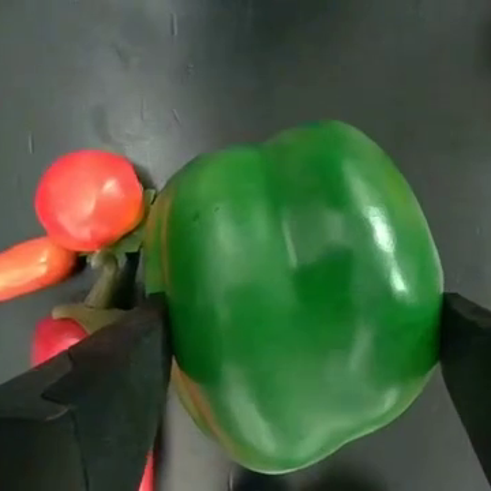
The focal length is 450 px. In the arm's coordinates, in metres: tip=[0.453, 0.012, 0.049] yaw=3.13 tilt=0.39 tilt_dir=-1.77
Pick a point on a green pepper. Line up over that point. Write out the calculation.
Green pepper: pixel (296, 285)
Where the gripper would land: (316, 318)
Gap right in the picture ≈ -0.007 m
Gap up in the picture ≈ 0.009 m
Picture right, in the arm's axes = (cos(yaw), sin(yaw)) = (cos(3.13), sin(3.13)) = (-1.000, 0.012)
Picture up, in the arm's axes = (-sin(yaw), cos(yaw)) = (-0.012, -1.000)
Move = gap right × picture right + gap up × picture up = -0.007 × (-1.000, 0.012) + 0.009 × (-0.012, -1.000) = (0.007, -0.009) m
New position = tip + move = (0.453, 0.012) + (0.007, -0.009) = (0.460, 0.003) m
Length of the move = √(0.007² + (-0.009)²) = 0.011 m
Lined up before the move (within 0.02 m)? 0.011 < 0.02, so yes
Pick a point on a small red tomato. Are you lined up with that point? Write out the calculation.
Small red tomato: pixel (89, 198)
Where the gripper would land: (316, 318)
Gap right in the picture ≈ -0.062 m
Gap up in the picture ≈ 0.031 m
Picture right, in the arm's axes = (cos(yaw), sin(yaw)) = (cos(3.13), sin(3.13)) = (-1.000, 0.012)
Picture up, in the arm's axes = (-sin(yaw), cos(yaw)) = (-0.012, -1.000)
Move = gap right × picture right + gap up × picture up = -0.062 × (-1.000, 0.012) + 0.031 × (-0.012, -1.000) = (0.062, -0.032) m
New position = tip + move = (0.453, 0.012) + (0.062, -0.032) = (0.515, -0.020) m
Length of the move = √(0.062² + (-0.032)²) = 0.070 m
Lined up (within 0.02 m)? 0.070 ≥ 0.02, so no
